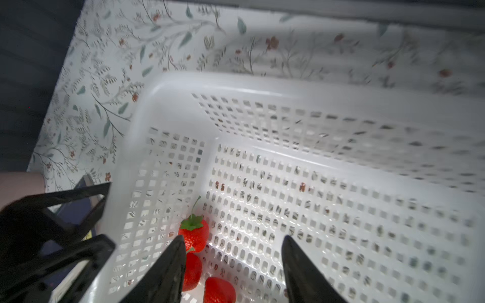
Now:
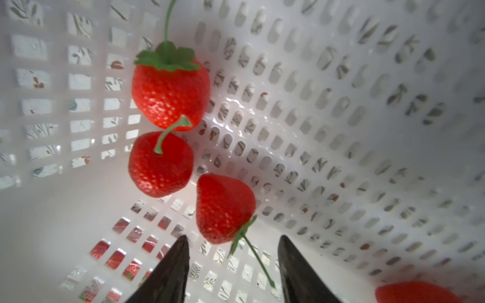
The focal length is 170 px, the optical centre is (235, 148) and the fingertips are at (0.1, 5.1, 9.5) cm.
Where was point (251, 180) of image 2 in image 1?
[234, 280]
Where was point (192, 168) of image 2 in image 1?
[200, 273]
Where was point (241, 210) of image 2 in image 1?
[227, 301]
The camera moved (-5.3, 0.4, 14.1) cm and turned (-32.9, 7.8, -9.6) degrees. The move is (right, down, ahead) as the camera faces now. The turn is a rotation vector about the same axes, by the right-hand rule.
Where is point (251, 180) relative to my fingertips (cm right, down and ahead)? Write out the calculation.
In image 1: (234, 280)
Lens distortion: small, but non-square pixels can throw off triangulation
Depth ≈ 12.7 cm
Right of the camera ≈ 1.2 cm
Down from the camera ≈ 2.2 cm
From the fingertips = (right, down, depth) − fingertips = (1.2, 2.2, 12.7) − (0.1, 5.1, 9.5) = (1.1, -2.9, 3.2) cm
If I closed now, would that point be between the fingertips? no
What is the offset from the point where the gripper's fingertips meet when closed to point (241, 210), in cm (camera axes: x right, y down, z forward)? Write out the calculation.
In image 1: (227, 301)
Lens distortion: small, but non-square pixels can throw off triangulation
Depth ≈ 9.8 cm
Right of the camera ≈ 0.4 cm
Down from the camera ≈ 3.3 cm
From the fingertips = (right, down, depth) − fingertips = (0.4, 3.3, 9.8) − (0.1, 5.1, 9.5) = (0.3, -1.8, 0.3) cm
If I closed now, would that point be between the fingertips? maybe
